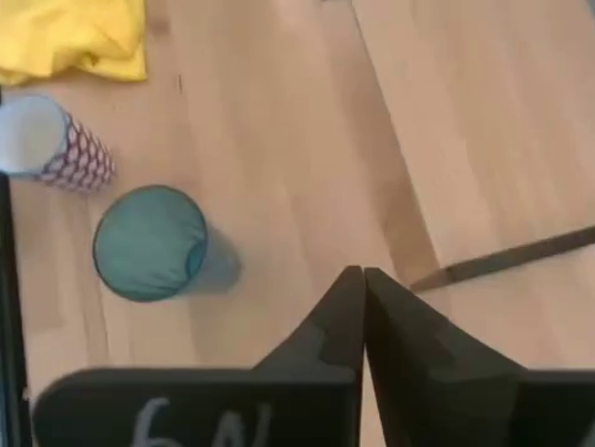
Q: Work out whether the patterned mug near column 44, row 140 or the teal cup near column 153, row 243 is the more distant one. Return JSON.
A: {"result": "patterned mug"}
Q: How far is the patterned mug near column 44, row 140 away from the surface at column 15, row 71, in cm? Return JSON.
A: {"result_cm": 21.8}
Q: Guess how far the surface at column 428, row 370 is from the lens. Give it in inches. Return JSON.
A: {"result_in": 2.4}
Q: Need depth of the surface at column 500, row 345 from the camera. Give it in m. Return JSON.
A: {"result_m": 0.402}
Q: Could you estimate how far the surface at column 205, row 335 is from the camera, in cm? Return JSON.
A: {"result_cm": 44.0}
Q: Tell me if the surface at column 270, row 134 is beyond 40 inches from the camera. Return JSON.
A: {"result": false}
